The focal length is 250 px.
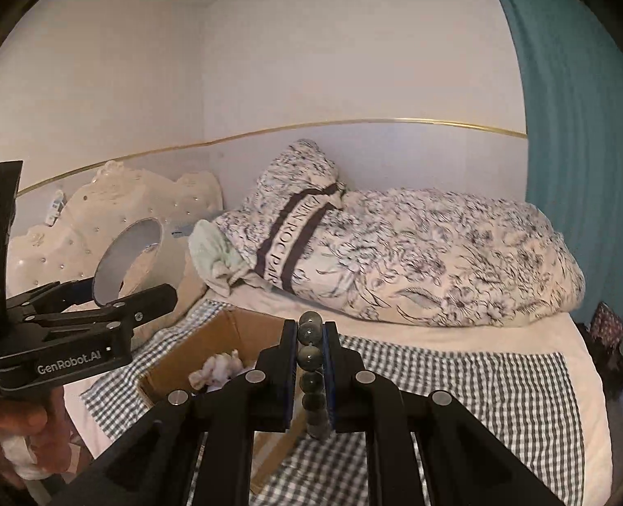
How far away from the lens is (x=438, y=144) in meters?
1.054

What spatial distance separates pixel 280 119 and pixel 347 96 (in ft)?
1.465

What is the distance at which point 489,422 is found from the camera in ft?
0.984

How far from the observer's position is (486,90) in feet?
2.661

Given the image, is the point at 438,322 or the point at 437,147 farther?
the point at 437,147

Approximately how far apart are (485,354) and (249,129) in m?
1.708

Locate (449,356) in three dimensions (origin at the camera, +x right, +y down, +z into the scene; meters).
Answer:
(0.321, 0.236, 0.486)

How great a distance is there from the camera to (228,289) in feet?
2.702

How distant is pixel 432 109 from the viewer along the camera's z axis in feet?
3.276

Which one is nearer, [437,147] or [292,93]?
[437,147]

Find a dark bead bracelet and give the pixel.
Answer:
(309, 358)

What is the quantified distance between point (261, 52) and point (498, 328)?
1875 millimetres

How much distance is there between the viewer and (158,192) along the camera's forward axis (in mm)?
1314

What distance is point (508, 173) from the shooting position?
3.033 feet

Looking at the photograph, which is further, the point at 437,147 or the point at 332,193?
the point at 437,147

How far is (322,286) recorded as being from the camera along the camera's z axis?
2.141 ft

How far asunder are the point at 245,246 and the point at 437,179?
0.980 metres

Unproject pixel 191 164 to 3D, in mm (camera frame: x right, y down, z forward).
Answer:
(-870, -650, 1610)
